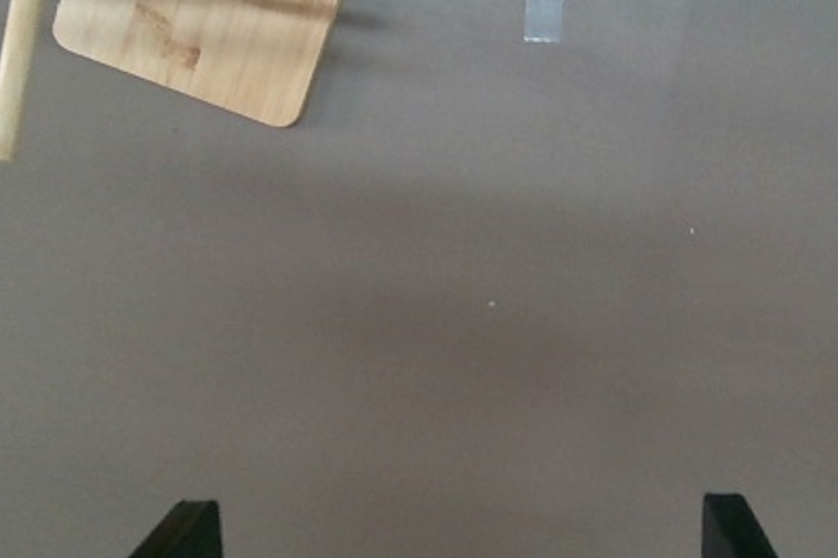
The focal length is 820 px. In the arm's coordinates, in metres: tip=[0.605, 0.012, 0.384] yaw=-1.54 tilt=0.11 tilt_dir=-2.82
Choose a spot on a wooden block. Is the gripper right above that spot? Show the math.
Wooden block: at (243, 51)
Spot straight below the gripper: (484, 188)
Error right in the image ≈ -0.151 m
Error up in the image ≈ 0.093 m
Image right, in the arm's axes = (cos(yaw), sin(yaw)) = (cos(-1.54), sin(-1.54)) = (0.031, -1.000)
Image up, in the arm's axes = (-sin(yaw), cos(yaw)) = (1.000, 0.031)
Move = error right × image right + error up × image up = -0.151 × (0.031, -1.000) + 0.093 × (1.000, 0.031) = (0.088, 0.154) m
New position = tip + move = (0.605, 0.012) + (0.088, 0.154) = (0.693, 0.166) m
Distance to move = √(0.088² + 0.154²) = 0.177 m
Lined up (within 0.02 m)? 0.177 ≥ 0.02, so no
